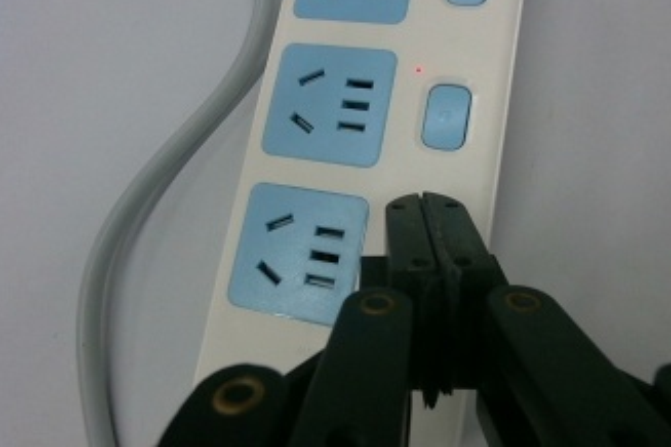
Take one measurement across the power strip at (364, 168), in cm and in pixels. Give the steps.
Real span: about 6.9 cm
Edges: (251, 143), (493, 197)
Apparent span = sqrt((493 - 251)^2 + (197 - 143)^2) = 248 px
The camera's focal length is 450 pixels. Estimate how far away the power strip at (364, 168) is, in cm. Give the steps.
Distance = focal length * real span / apparent span = 450 * 6.9 / 248 = 12.5 cm
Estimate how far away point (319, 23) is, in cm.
13.1
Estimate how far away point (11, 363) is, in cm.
16.1
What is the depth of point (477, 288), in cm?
7.6
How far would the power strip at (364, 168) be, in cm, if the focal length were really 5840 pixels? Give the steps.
Distance = focal length * real span / apparent span = 5840 * 6.9 / 248 = 162.5 cm
